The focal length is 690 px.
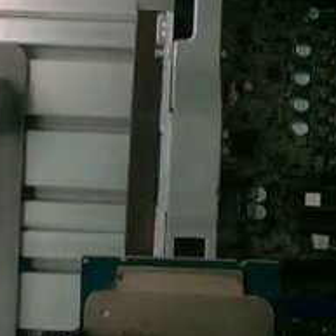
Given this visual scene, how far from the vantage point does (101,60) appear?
38.7 cm

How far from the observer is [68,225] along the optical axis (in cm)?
39.2

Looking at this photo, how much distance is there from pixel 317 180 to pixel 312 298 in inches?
2.43

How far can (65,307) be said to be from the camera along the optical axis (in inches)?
15.52

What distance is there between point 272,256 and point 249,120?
7.3 cm

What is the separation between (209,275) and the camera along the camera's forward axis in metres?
0.162

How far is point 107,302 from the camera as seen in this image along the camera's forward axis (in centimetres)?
15.6

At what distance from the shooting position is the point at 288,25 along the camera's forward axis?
0.366 m

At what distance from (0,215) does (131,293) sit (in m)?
0.243

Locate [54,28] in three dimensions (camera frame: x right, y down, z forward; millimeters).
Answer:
(-64, -79, 385)

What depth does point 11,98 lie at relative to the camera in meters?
0.380

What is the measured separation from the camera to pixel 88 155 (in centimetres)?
39.0

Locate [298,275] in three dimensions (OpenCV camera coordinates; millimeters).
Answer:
(68, 56, 375)

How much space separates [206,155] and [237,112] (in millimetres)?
154

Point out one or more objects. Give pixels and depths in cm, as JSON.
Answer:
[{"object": "case wall", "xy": [183, 9], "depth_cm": 23.4}]
